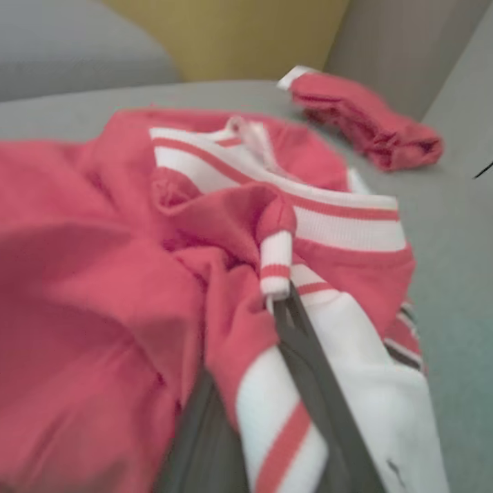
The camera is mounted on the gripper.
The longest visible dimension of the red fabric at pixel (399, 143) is 0.174 meters.
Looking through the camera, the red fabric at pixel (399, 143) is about 0.335 meters away.
